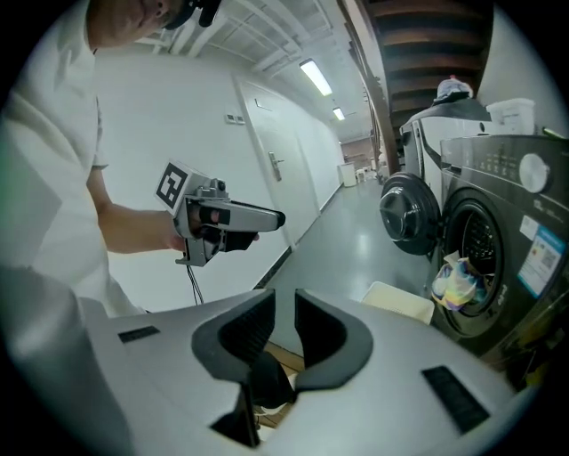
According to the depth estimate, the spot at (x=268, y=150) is 1.36 metres from the camera.
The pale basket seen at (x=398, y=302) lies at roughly 0.55 metres from the camera.
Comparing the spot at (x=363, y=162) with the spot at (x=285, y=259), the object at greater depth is the spot at (x=363, y=162).
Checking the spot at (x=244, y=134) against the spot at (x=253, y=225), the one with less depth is the spot at (x=253, y=225).
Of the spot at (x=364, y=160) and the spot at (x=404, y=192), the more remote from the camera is the spot at (x=364, y=160).
